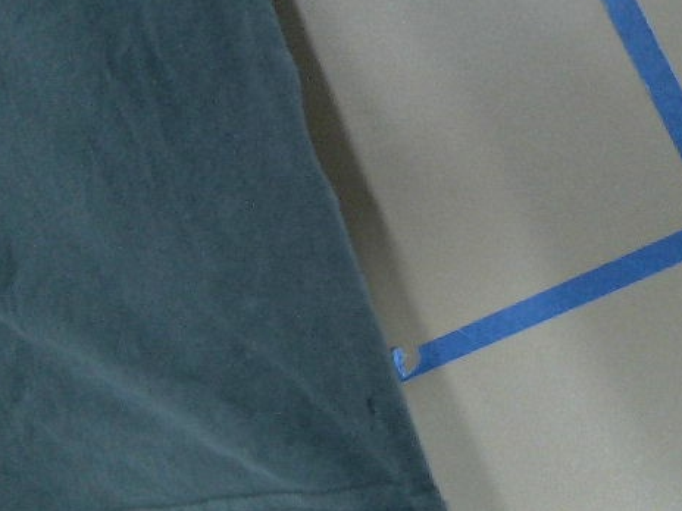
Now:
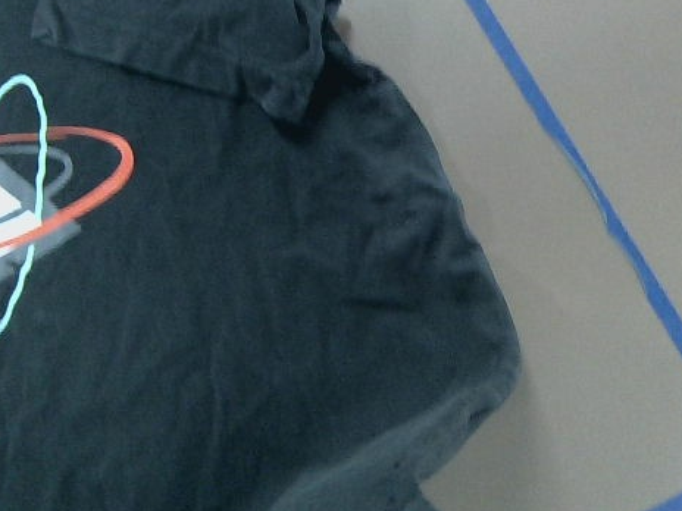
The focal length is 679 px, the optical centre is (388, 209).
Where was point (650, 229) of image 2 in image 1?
out of view
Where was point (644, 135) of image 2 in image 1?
out of view
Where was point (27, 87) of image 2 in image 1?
out of view
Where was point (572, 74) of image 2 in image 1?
out of view
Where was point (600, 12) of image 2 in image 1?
out of view
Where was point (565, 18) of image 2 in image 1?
out of view
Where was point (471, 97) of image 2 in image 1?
out of view
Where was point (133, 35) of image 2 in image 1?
out of view
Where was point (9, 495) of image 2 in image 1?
out of view
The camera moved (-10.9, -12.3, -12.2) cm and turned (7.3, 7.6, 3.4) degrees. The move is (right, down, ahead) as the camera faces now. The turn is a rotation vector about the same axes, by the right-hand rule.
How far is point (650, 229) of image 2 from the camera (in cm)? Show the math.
Same point in image 1: out of view, so can't triangulate
Depth by eye ≈ 37.5 cm
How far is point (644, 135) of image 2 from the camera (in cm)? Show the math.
Same point in image 1: out of view, so can't triangulate
Depth by eye ≈ 37.9 cm
